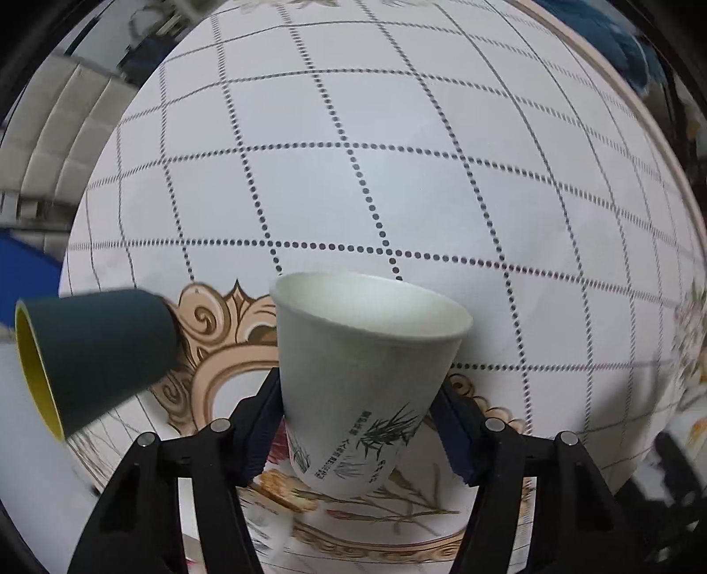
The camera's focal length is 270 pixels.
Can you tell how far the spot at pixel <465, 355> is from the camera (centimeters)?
I'd estimate 13cm.

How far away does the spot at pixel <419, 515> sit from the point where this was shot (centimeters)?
15cm, roughly.

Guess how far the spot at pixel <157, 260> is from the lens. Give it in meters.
0.13m, roughly.

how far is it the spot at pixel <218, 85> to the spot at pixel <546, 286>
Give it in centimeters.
The distance is about 23cm.

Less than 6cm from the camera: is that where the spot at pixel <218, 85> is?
Nope.

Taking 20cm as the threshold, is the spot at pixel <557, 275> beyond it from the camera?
Nope.

